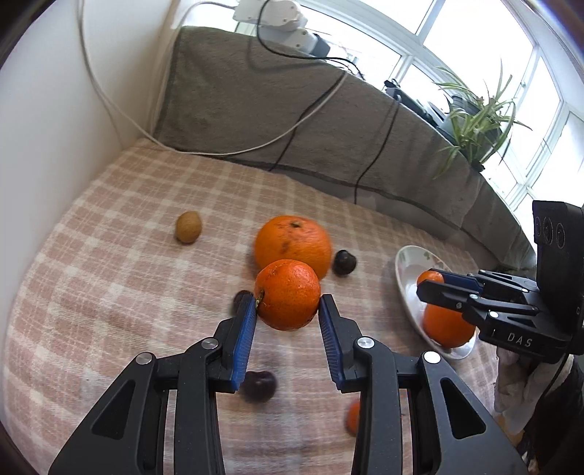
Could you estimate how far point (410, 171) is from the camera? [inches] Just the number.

14.2

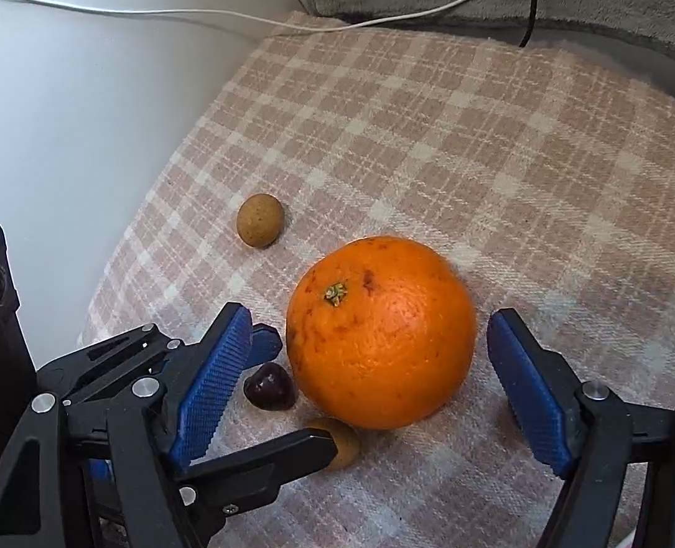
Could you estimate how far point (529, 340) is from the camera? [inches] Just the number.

3.7

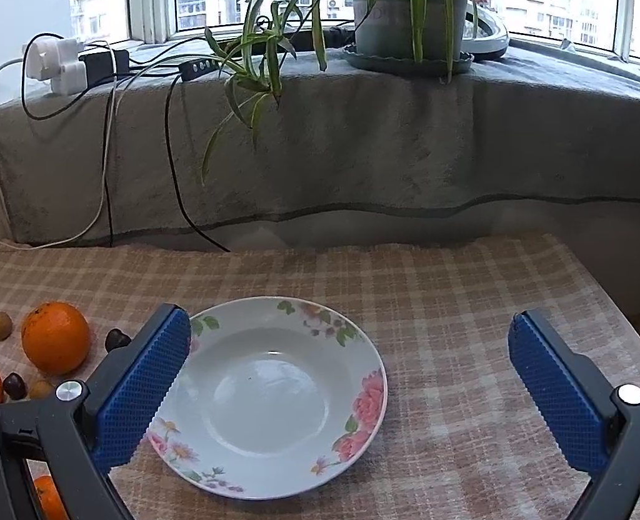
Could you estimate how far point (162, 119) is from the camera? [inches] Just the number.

14.8

